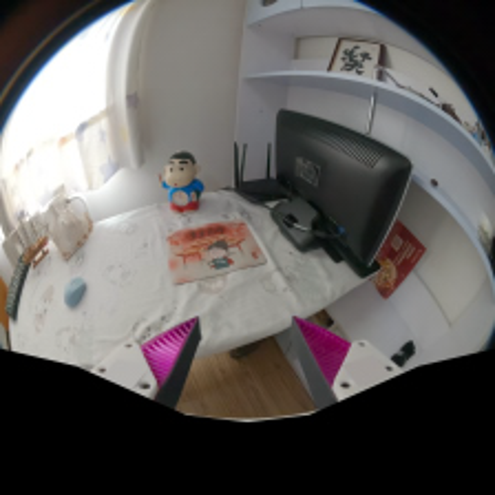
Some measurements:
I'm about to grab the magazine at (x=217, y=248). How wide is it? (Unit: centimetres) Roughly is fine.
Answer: 26
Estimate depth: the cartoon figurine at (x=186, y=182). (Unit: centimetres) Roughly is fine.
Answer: 58
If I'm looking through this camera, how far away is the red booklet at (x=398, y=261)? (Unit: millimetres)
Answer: 534
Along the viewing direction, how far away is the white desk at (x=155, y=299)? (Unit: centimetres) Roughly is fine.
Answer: 42
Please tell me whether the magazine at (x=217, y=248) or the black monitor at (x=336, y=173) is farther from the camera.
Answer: magazine
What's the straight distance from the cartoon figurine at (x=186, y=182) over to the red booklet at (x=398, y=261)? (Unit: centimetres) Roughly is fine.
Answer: 79
